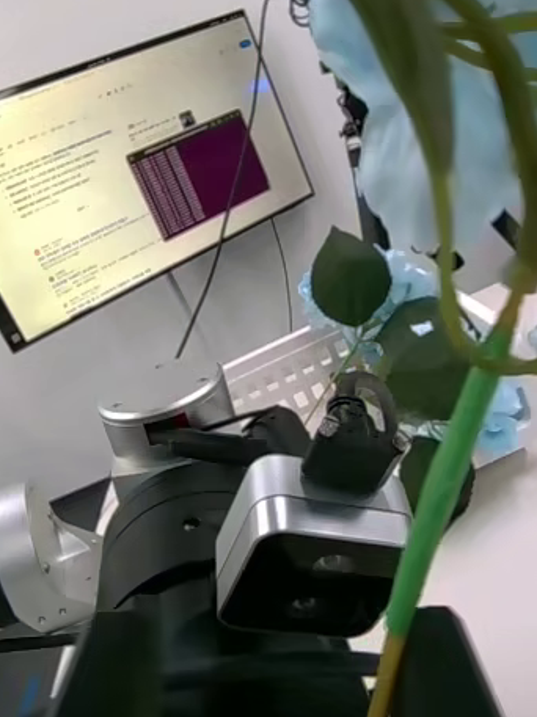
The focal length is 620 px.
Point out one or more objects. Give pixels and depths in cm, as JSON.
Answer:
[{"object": "lit monitor", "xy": [104, 178], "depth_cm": 173.2}]

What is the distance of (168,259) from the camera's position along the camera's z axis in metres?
1.867

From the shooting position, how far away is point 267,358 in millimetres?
777

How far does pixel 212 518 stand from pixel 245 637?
5.7cm

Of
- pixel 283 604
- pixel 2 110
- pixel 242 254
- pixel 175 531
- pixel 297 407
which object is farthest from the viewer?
pixel 242 254

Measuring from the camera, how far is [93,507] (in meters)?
2.414

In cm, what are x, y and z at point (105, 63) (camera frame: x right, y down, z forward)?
(-46.2, -84.0, 169.2)

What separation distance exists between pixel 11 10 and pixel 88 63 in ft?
1.323

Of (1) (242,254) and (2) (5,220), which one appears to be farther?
(1) (242,254)

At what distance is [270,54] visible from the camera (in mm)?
1965

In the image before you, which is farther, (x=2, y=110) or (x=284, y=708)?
(x=2, y=110)

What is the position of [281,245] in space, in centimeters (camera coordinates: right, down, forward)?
(4.8, -40.7, 219.6)

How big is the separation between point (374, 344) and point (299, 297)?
159.4 centimetres

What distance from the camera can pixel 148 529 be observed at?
237 millimetres

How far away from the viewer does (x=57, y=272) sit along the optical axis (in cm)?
171.1

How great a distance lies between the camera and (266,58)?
1.967m

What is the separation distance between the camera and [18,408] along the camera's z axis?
2.368 meters

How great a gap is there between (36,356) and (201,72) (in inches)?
46.40
